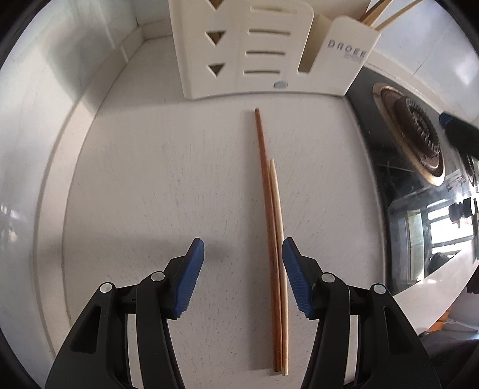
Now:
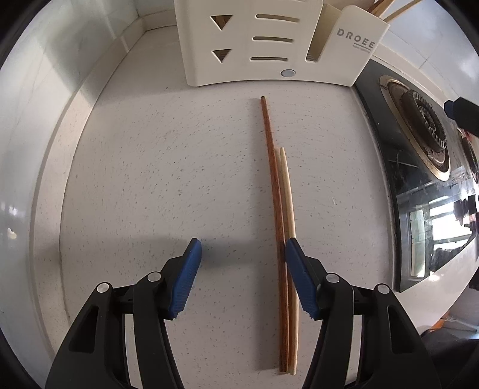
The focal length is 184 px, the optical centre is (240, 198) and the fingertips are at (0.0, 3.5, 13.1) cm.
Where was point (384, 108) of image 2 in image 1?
[376, 116]
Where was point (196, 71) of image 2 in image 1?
[192, 85]
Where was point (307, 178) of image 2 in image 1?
[297, 188]
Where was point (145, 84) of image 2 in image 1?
[144, 96]
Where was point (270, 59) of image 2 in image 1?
[263, 73]
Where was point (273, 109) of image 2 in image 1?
[266, 121]
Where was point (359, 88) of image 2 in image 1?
[351, 97]
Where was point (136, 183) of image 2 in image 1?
[135, 192]
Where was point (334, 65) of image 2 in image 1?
[325, 76]
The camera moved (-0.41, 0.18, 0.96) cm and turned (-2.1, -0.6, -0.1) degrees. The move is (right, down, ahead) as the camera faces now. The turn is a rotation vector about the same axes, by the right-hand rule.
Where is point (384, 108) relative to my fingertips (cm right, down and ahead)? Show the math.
Match in image 1: (376, 116)
Lens distortion: too large to triangulate
Depth by eye ~ 17.2 cm
Right of the camera ~ 20.1 cm
Down from the camera ~ -12.5 cm
From the fingertips = (right, down, depth) - fingertips = (20.1, -12.5, 17.2) - (0.0, 3.5, 13.1) = (20.1, -16.0, 4.1) cm
If I closed now, would that point be between the fingertips? no
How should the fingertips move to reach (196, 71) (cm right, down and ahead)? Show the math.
Match in image 1: (192, 85)
Lens distortion: too large to triangulate
Depth by eye ~ 14.0 cm
Right of the camera ~ -4.1 cm
Down from the camera ~ -12.1 cm
From the fingertips = (right, down, depth) - fingertips = (-4.1, -12.1, 14.0) - (0.0, 3.5, 13.1) = (-4.1, -15.6, 0.9) cm
If I closed now, would that point be between the fingertips? no
